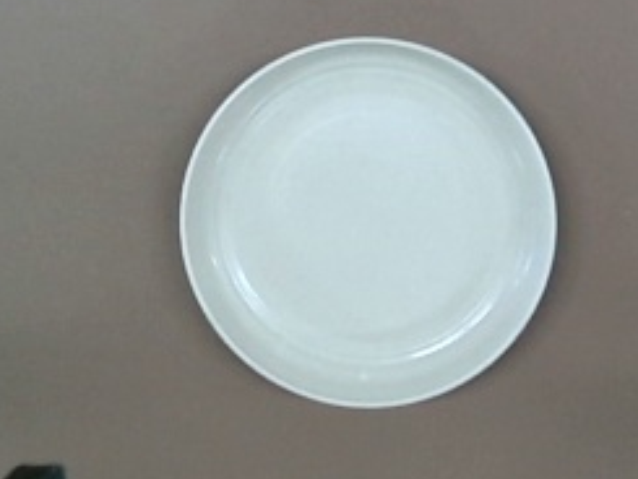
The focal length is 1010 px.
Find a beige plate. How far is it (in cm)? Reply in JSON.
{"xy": [368, 222], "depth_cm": 55.3}
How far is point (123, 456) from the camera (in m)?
0.571
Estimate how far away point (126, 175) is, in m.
0.557
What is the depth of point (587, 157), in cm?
55.3
